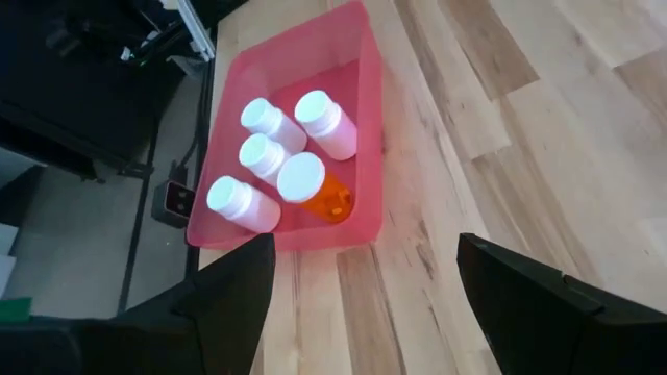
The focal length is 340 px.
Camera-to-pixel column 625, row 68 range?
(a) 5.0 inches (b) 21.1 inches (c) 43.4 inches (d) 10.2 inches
d
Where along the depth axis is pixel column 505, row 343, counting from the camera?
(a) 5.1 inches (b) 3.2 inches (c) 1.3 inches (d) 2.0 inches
b
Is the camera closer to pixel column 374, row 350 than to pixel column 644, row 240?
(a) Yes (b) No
b
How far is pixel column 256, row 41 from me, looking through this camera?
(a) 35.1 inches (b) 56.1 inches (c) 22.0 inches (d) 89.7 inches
c
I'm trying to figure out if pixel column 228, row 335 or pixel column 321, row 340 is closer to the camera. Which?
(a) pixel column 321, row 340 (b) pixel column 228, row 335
b
